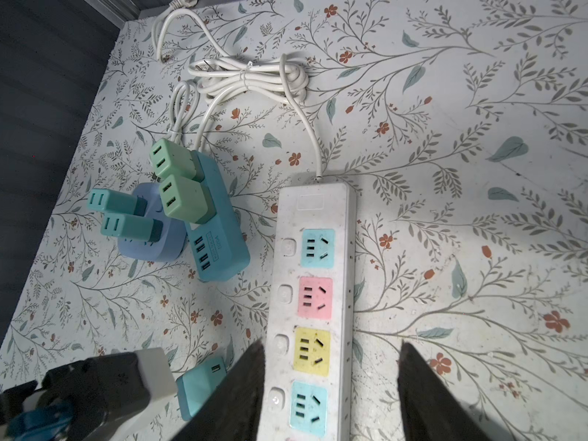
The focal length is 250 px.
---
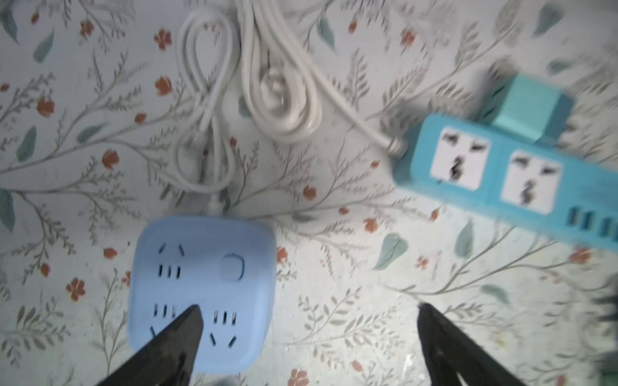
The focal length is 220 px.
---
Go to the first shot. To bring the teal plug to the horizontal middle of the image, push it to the right.
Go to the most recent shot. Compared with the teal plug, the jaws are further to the left in the image.
